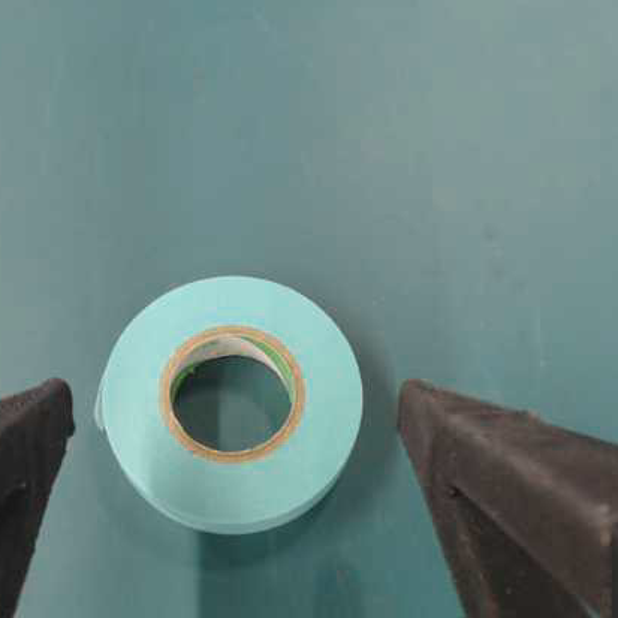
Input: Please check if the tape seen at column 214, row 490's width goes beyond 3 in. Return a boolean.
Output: false
